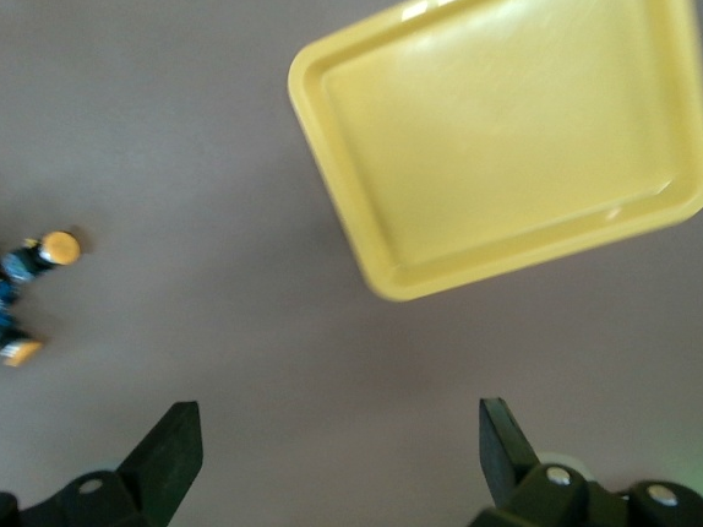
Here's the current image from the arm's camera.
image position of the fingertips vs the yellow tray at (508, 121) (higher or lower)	Lower
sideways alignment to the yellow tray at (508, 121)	14.3 cm right
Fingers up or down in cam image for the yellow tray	Up
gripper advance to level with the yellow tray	29.8 cm
